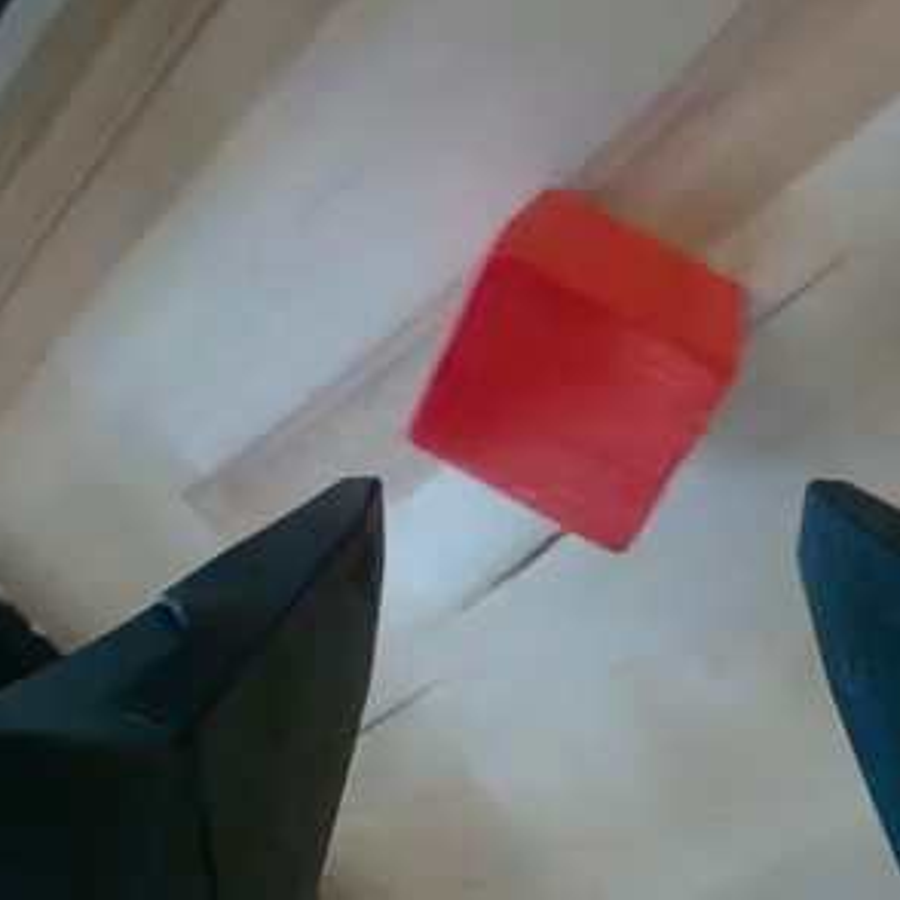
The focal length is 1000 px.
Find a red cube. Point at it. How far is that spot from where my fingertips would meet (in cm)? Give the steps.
Where the fingertips would meet: at (610, 531), depth: about 11.0 cm
Red cube: at (583, 378), depth: about 11.1 cm
Forward = object depth - fingertip depth = 11.1 - 11.0 = 0.1 cm
Right of the fingertips: about -0.3 cm
Down from the fingertips: about -1.7 cm
Total distance = sqrt(forward^2 + right^2 + down^2) = sqrt(0.1^2 + (-0.3)^2 + (-1.7)^2) = 1.7 cm
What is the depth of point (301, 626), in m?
0.07
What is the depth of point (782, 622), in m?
0.15
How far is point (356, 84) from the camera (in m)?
0.14
